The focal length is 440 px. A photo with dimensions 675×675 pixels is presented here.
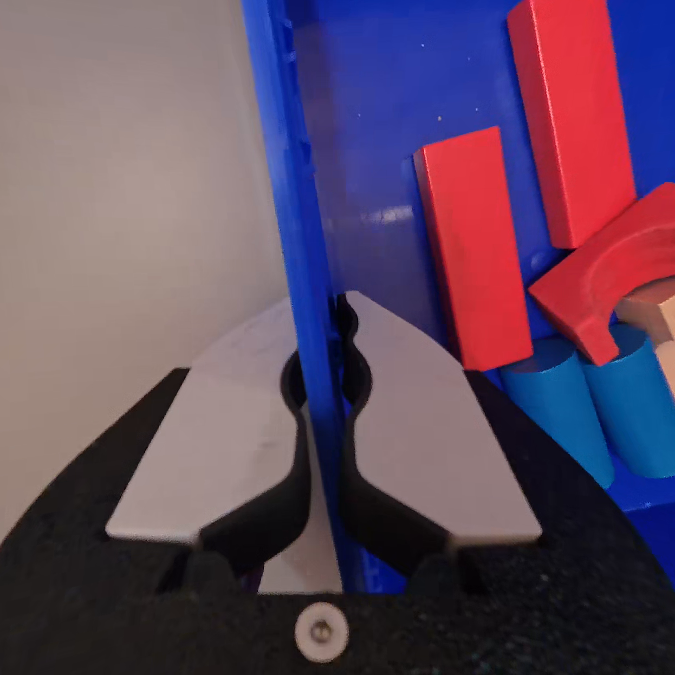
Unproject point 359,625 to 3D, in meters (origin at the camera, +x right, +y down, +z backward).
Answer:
(0.002, 0.033, -0.050)

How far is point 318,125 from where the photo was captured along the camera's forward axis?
6.53 inches

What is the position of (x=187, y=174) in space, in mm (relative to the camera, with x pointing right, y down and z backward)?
(-59, -64, -166)

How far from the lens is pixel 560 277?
171mm

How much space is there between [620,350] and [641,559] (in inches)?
5.25

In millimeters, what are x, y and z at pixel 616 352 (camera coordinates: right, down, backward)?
(106, 5, -170)

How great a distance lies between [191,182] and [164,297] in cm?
4.7

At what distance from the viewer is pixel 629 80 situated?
0.17m

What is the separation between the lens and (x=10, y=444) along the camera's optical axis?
180 mm

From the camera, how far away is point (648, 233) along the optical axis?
6.21 inches

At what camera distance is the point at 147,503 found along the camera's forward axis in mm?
66

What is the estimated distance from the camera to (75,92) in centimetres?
15.5

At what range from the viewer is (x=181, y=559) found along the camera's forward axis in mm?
61

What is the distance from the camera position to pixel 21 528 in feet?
0.21
